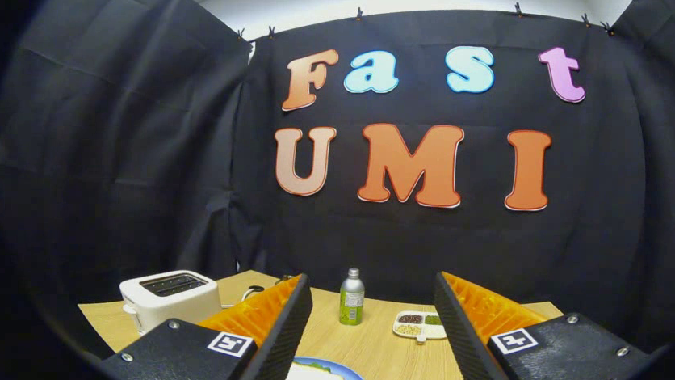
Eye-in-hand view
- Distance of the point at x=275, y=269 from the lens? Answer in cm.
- Roughly 122.5 centimeters.
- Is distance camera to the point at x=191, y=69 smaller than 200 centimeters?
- Yes.
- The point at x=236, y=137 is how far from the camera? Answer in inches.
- Roughly 51.4 inches.
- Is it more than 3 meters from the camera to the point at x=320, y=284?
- No.
